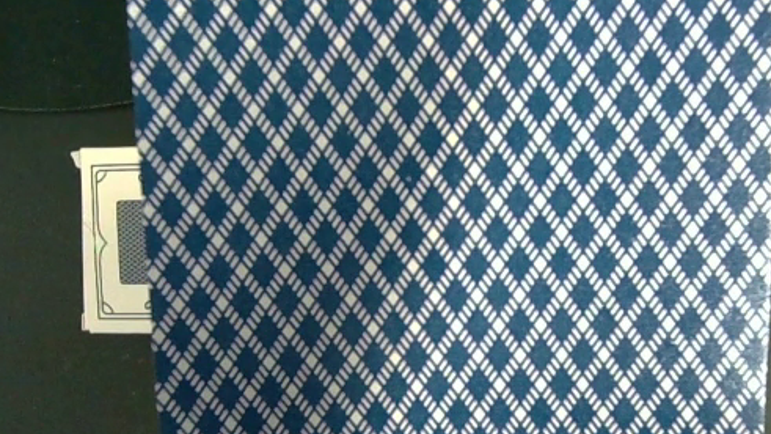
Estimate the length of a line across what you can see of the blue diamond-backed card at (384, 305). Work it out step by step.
Real span: about 6.3 cm
Edges: (153, 305), (770, 305)
Apparent span = 770 - 153 = 617 px
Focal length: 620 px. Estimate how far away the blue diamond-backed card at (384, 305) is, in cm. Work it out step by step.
Depth = focal length * real span / apparent span = 620 * 6.3 / 617 = 6.3 cm
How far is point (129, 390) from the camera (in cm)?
23.5
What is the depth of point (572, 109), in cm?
5.9
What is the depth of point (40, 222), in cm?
23.3
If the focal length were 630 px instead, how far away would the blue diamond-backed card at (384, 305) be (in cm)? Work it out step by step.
Depth = focal length * real span / apparent span = 630 * 6.3 / 617 = 6.4 cm
